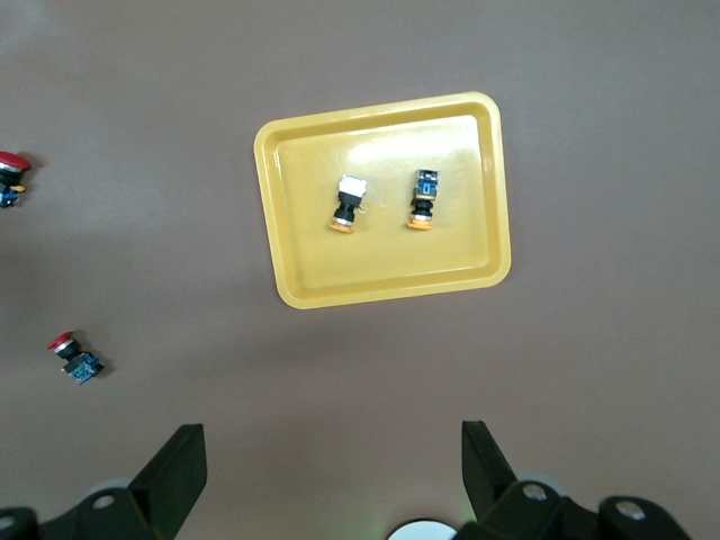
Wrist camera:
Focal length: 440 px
**Judging by the image, how wide do you think the yellow tray is?
[A] 33.6 centimetres
[B] 17.3 centimetres**
A

**What distance is the yellow tray from the camera at?
[A] 64.3 centimetres
[B] 43.5 centimetres
[C] 94.9 centimetres
[D] 140.1 centimetres**
A

